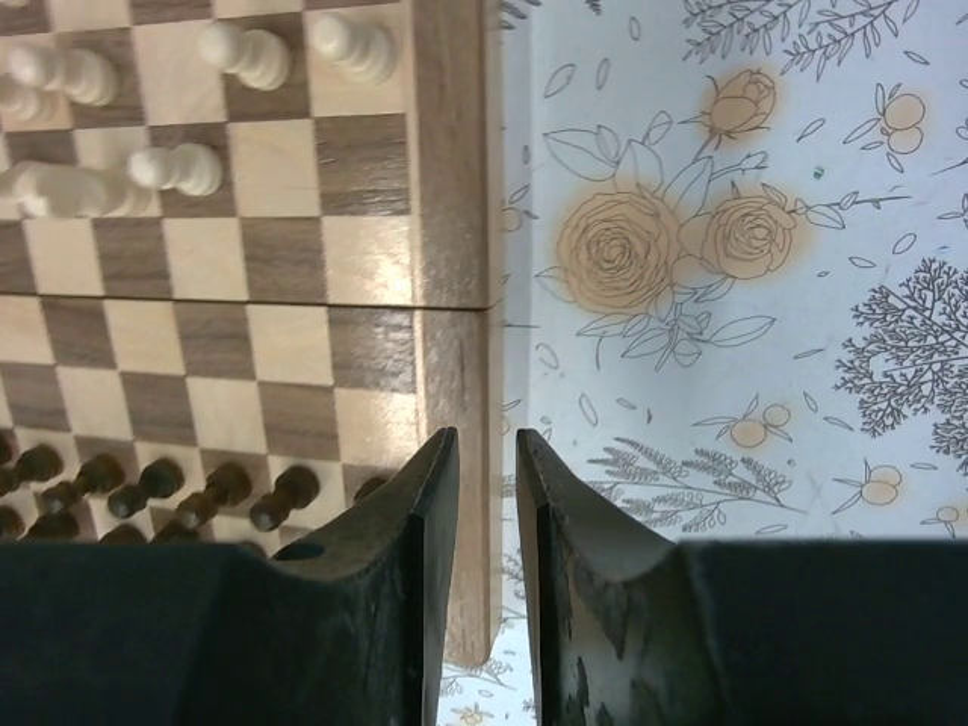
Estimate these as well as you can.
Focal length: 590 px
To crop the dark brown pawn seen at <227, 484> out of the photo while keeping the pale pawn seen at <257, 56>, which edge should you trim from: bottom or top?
bottom
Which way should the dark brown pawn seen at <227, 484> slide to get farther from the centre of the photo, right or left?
left
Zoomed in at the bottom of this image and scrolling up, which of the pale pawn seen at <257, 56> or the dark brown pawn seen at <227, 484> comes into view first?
the dark brown pawn
